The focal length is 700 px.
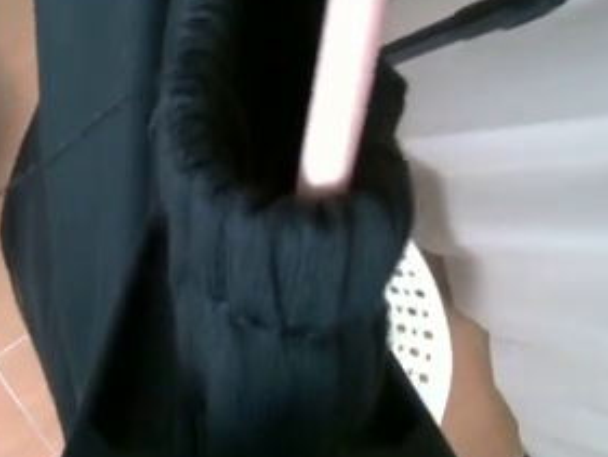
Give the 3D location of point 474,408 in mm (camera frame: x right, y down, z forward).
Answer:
(338, 369, 1485)

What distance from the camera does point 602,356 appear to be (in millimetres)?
1174

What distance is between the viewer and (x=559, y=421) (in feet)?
4.55

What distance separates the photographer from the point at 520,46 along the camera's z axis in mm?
965

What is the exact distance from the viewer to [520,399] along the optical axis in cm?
146.8

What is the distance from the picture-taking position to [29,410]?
1131mm

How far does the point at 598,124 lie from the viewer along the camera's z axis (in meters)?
0.93

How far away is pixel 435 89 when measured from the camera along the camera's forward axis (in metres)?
1.18

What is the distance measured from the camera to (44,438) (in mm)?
1147

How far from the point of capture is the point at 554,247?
1132mm
